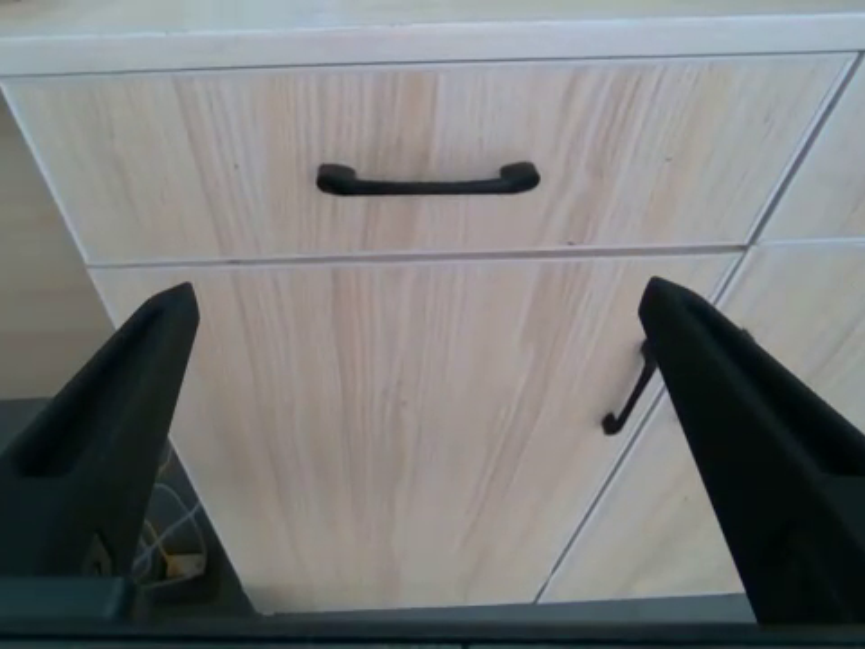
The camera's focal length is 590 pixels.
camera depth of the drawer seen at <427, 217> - 37.0 cm
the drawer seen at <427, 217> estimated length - 43.4 cm
